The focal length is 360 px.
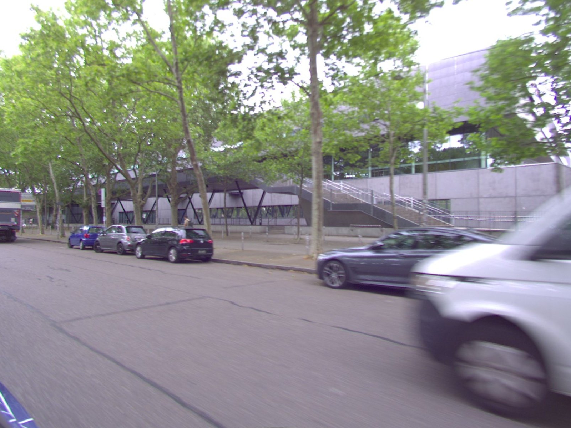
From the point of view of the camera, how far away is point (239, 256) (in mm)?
15477

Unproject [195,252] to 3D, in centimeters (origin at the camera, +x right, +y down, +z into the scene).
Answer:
(-341, 142, 1346)

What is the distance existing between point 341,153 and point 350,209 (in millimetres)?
8355

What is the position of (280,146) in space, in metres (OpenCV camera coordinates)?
(-0.38, -4.67, 25.19)

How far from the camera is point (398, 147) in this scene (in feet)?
73.8

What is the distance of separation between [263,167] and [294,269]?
55.3ft

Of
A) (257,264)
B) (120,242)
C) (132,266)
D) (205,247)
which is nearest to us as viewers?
(132,266)

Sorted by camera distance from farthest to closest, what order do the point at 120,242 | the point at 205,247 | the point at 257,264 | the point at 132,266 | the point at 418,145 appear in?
the point at 418,145 → the point at 120,242 → the point at 205,247 → the point at 257,264 → the point at 132,266

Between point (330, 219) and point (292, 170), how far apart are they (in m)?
8.54

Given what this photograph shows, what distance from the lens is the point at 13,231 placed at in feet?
80.8

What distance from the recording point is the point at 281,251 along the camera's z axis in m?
17.4

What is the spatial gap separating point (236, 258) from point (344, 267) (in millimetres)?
7470

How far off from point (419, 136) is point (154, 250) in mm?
17192

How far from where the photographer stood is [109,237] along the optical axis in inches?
701

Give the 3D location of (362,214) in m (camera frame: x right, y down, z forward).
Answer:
(6.11, 0.08, 28.52)

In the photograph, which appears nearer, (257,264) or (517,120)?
(257,264)

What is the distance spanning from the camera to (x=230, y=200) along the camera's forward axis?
55837 mm

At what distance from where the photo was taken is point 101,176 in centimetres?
4530

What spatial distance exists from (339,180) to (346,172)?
20.8 meters

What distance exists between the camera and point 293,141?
20.4m

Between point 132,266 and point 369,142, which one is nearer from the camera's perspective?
point 132,266

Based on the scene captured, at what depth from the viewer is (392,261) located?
7.55 metres
